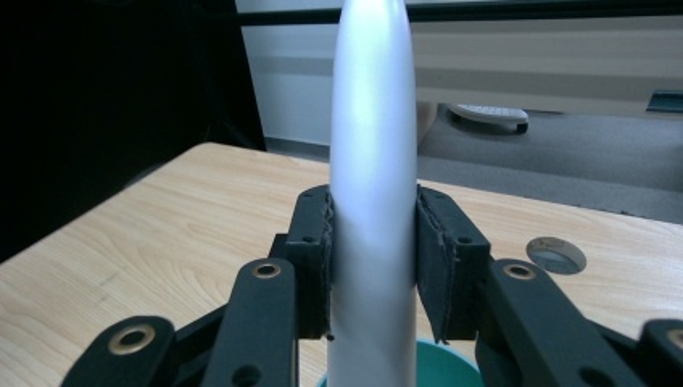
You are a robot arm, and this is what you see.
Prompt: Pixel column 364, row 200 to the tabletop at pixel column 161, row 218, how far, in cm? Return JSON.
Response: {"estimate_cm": 42.3}

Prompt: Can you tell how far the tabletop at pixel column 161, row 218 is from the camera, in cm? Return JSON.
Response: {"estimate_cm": 44.2}

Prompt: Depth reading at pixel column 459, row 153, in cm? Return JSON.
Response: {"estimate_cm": 161.1}

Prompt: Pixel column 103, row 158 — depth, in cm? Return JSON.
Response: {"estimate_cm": 101.8}

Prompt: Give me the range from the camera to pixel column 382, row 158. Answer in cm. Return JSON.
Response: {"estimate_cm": 9.0}

